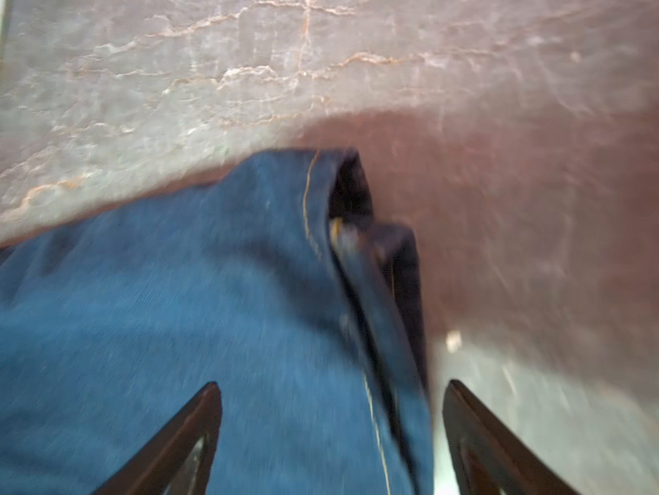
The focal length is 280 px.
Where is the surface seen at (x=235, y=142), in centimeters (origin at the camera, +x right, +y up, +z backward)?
(-6.0, 6.3, -17.5)

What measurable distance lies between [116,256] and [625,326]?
0.809 feet

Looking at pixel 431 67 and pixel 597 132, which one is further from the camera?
pixel 431 67

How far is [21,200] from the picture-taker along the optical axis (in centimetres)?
24.3

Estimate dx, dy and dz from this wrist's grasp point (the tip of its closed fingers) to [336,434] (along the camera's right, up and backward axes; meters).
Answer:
(0.005, -0.037, -0.042)

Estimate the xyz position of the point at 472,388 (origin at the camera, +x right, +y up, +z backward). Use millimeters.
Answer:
(66, -60, -129)

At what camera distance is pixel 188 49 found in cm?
19.0

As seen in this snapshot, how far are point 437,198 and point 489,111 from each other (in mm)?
44

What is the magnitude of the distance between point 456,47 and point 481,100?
0.03 metres

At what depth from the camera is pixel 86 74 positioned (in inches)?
8.76

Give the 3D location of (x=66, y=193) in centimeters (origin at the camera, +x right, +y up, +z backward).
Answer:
(-21.4, 4.1, -22.4)

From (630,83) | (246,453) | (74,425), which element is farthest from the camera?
(74,425)

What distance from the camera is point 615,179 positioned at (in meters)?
0.12

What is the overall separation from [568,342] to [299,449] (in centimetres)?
13.1

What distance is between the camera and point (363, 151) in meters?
0.15

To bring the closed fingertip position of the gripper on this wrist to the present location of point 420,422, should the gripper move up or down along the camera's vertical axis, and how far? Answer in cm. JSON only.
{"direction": "down", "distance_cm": 2.5}

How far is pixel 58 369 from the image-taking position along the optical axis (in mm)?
180

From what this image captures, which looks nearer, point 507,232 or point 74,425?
point 507,232

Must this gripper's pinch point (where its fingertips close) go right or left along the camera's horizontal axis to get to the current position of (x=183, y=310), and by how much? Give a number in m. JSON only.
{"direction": "left", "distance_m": 0.077}

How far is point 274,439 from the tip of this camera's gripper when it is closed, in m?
0.07

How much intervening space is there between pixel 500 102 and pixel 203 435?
171mm

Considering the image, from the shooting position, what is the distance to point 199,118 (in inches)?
7.26

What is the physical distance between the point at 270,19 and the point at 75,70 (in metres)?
0.18

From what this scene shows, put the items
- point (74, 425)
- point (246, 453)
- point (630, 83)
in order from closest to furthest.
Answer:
point (630, 83), point (246, 453), point (74, 425)

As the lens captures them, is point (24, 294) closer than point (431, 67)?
No

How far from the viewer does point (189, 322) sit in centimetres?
15.1

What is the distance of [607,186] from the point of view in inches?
4.57
